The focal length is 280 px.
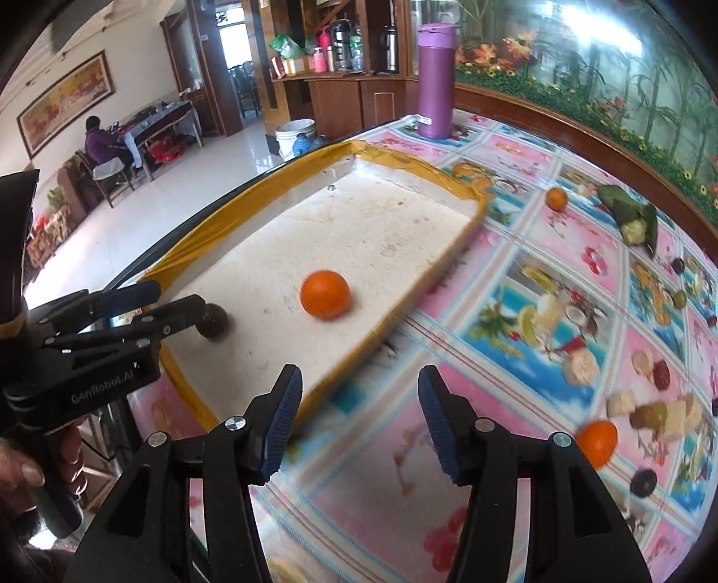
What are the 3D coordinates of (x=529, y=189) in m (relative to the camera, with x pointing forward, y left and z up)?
(0.304, -0.238, 0.151)

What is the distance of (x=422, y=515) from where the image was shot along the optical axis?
119 mm

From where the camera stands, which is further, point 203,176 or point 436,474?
point 203,176

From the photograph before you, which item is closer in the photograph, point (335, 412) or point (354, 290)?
point (335, 412)

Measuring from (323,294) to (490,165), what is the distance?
1.109 ft

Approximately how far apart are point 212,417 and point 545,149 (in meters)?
0.596

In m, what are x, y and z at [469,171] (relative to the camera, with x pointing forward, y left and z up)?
(0.331, -0.156, 0.177)

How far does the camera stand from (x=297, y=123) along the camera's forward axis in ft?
5.509

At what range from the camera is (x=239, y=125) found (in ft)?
9.708

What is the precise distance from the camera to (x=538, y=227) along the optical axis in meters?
0.255

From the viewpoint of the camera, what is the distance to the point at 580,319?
18.2 cm

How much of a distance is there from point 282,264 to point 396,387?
14.6 centimetres

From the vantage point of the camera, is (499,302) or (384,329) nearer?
(384,329)

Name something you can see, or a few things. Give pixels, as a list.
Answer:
- leaf-wrapped parcel (633, 216)

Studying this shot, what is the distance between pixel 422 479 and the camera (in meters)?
0.133

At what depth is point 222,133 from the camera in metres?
2.909

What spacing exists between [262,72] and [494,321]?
238.6cm

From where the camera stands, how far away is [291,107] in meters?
1.676
